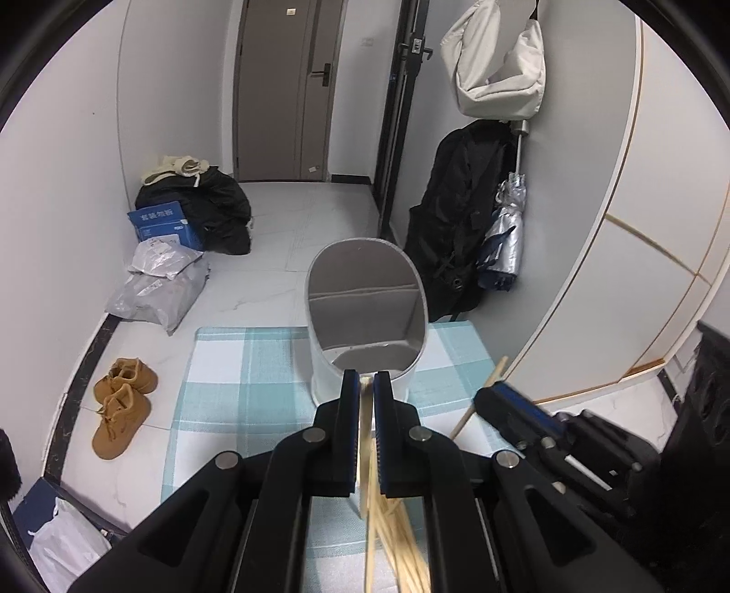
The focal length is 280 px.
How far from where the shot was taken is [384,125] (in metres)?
1.82

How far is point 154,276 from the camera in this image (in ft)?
2.94

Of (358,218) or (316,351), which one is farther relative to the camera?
(358,218)

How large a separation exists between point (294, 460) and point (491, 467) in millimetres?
55

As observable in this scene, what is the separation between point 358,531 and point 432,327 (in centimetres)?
32.1

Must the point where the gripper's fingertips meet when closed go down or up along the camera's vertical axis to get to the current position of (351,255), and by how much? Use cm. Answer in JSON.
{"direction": "up", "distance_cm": 8.9}

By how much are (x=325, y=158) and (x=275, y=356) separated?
7.504ft

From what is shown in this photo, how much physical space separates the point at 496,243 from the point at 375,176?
81.51 inches

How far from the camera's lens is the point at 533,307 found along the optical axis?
45.0cm

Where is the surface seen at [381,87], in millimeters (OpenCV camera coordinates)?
(133, -1814, 1752)

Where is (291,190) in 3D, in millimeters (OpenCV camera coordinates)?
(-592, -973, 2068)

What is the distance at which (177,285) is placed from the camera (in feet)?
2.94

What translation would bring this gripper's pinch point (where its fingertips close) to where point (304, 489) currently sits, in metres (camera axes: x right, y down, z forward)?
(-0.015, 0.011, -0.070)

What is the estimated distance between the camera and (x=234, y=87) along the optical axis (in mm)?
1560

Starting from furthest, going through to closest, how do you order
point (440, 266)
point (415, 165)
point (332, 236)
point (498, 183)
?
point (332, 236) → point (415, 165) → point (440, 266) → point (498, 183)

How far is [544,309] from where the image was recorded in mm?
418

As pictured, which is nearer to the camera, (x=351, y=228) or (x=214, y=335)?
(x=214, y=335)

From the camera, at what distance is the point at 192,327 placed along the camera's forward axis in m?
0.91

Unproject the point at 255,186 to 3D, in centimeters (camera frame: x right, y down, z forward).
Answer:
(-92.6, -105.2, 208.9)

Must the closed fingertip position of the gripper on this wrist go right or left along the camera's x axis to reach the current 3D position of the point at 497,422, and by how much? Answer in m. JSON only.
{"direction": "right", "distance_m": 0.067}

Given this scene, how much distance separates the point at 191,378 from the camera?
0.31 metres

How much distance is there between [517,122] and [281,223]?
1451 mm

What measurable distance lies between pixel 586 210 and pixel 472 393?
327mm

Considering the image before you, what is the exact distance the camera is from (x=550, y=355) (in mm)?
491

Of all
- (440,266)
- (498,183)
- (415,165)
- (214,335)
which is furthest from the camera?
(415,165)

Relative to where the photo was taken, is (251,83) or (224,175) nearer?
(224,175)

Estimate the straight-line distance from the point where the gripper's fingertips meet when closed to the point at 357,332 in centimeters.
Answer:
14.8
